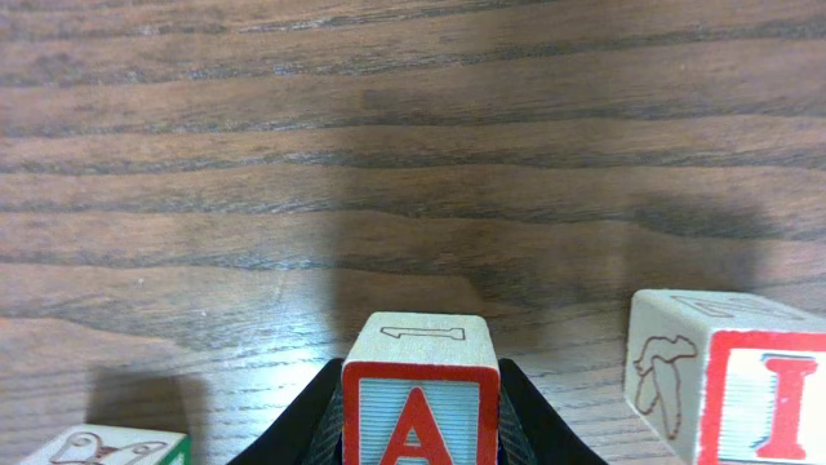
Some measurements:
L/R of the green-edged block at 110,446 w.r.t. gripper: Left
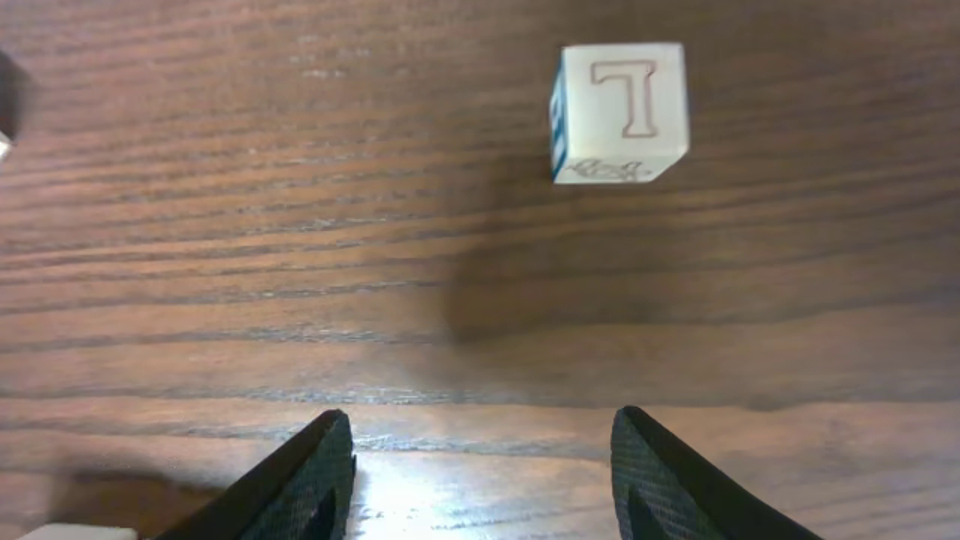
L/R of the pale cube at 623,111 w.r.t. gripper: Right
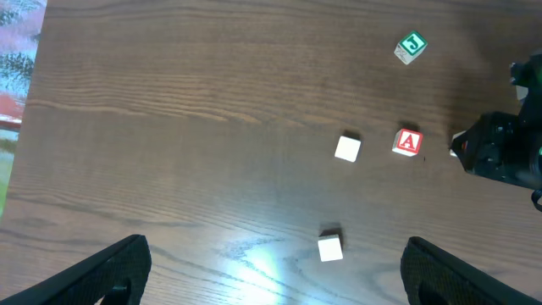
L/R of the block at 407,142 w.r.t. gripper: Right
